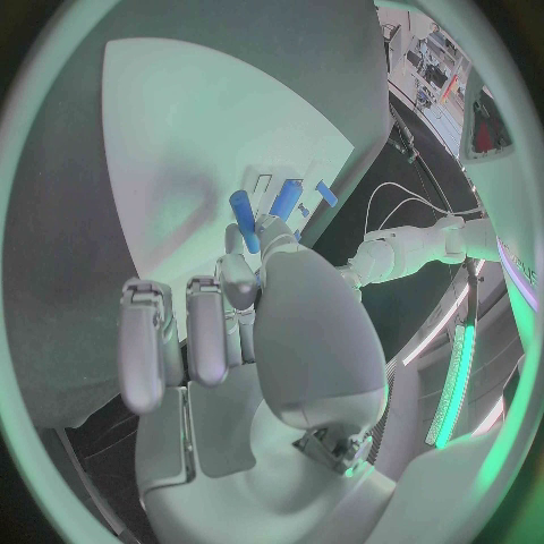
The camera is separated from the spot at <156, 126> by 2.2 inches.
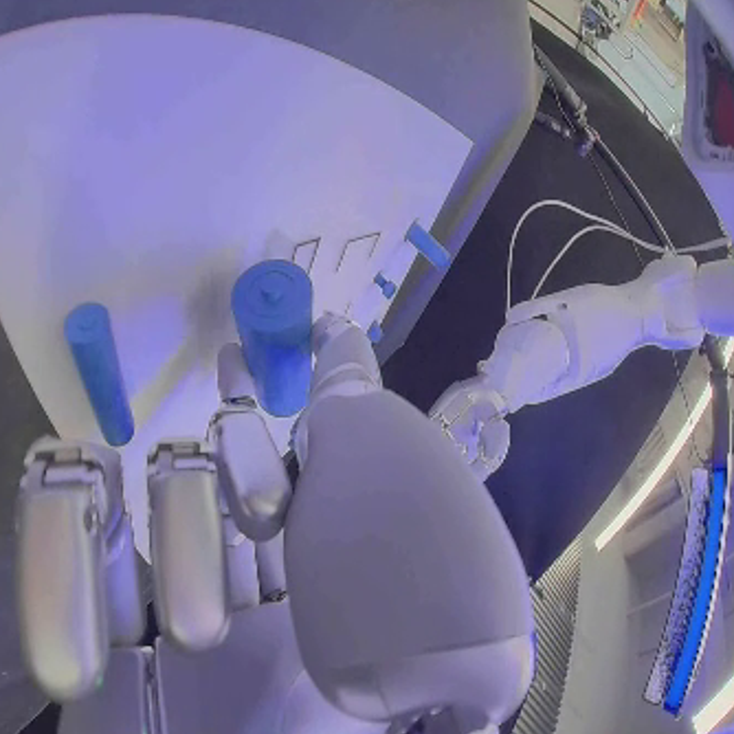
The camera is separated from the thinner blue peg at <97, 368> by 2.6 inches.
